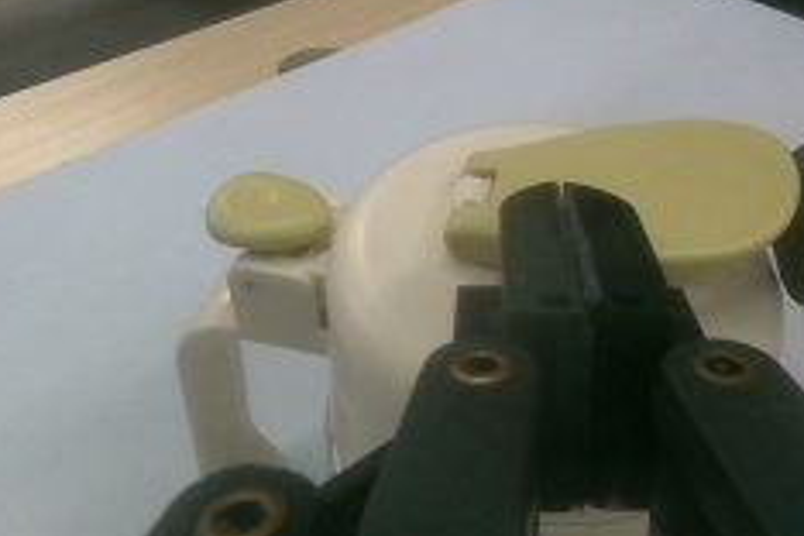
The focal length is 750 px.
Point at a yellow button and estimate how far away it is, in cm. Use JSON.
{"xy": [266, 214], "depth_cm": 13.2}
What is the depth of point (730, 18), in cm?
47.4
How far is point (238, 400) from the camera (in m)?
0.168
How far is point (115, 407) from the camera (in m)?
0.226
